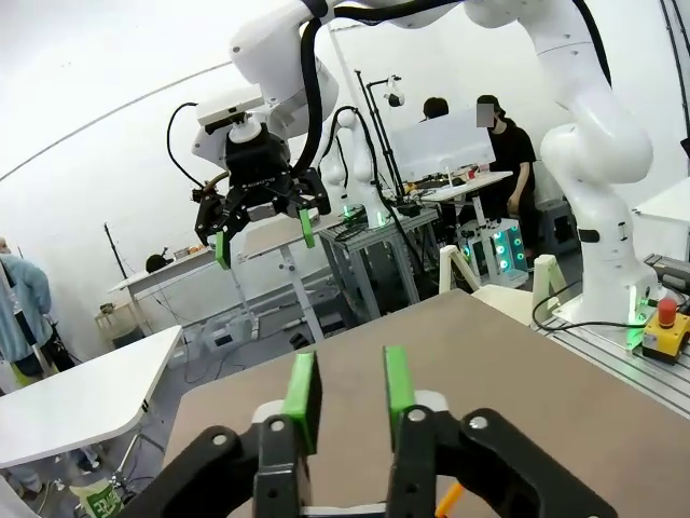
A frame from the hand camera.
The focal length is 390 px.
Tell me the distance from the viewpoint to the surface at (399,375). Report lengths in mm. About 129 millimeters.
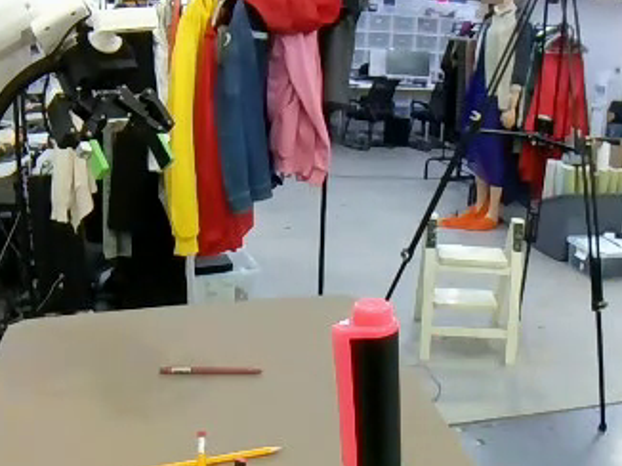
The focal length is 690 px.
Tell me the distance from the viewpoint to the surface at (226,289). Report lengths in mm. About 3485 millimeters.
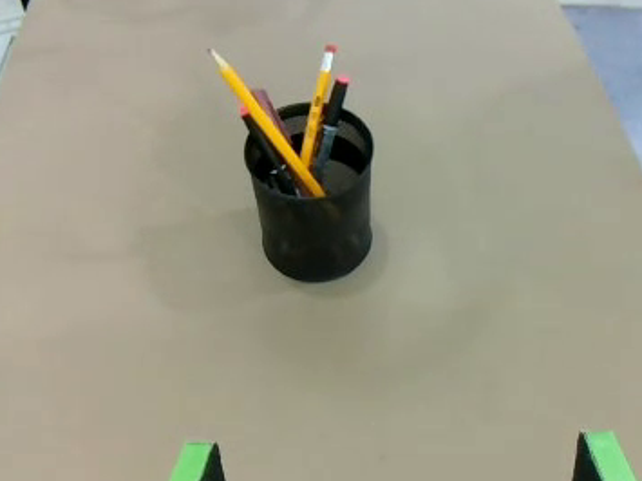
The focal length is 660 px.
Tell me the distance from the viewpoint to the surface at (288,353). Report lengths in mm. About 442 millimeters.
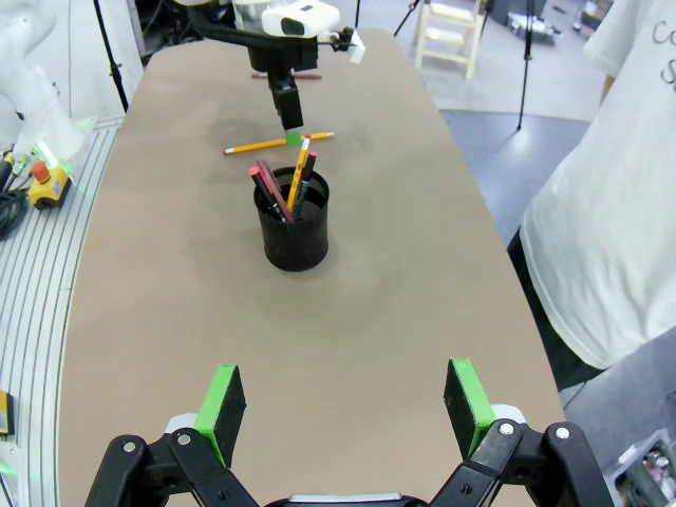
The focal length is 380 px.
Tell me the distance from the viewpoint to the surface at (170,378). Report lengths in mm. About 392 millimeters.
